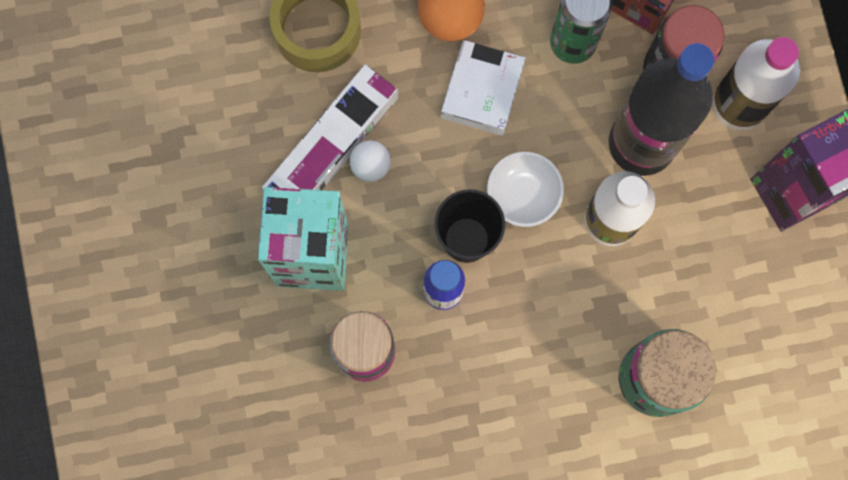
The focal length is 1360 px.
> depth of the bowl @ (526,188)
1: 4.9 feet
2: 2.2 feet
1
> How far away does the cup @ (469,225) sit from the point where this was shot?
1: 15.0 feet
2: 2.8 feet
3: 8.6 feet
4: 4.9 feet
4
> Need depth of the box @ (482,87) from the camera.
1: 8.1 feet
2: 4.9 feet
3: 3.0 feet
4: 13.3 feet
2
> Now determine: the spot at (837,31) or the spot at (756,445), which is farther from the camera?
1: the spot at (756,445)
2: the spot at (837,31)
2
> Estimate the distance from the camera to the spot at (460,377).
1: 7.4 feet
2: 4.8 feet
2
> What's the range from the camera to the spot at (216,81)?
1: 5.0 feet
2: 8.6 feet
1
